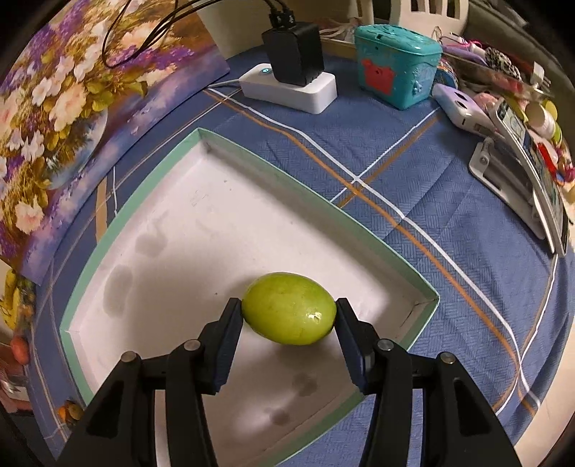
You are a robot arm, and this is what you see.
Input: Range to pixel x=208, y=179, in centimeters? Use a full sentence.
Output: Pixel x=208, y=179 has a depth from the camera of 18.6 cm.
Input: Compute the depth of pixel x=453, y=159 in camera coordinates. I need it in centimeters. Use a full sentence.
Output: From the viewpoint of this photo, pixel x=453, y=159 is 15.1 cm away.
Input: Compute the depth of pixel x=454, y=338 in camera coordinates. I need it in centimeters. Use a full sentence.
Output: The distance between the lens and pixel x=454, y=338 is 10.8 cm.
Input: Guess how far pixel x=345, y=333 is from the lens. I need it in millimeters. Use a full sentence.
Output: The estimated depth of pixel x=345, y=333 from the camera is 93 mm.
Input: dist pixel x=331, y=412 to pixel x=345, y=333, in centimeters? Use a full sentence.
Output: The Euclidean distance from pixel x=331, y=412 to pixel x=345, y=333 measures 5.6 cm.
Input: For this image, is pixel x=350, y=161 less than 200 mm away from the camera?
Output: yes
